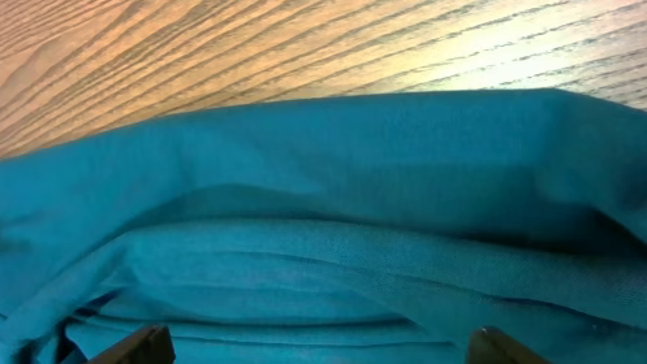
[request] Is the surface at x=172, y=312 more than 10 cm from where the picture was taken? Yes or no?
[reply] Yes
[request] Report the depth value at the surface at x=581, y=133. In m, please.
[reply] Maybe 0.157 m.
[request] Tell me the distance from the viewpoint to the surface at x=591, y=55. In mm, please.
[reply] Depth: 170 mm.
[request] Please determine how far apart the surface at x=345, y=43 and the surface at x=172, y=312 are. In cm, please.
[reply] About 19.6 cm.
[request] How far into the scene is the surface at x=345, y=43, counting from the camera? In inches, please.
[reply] Roughly 8.4 in from the viewpoint.
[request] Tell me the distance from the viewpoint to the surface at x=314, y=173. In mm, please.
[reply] Estimated at 211 mm.
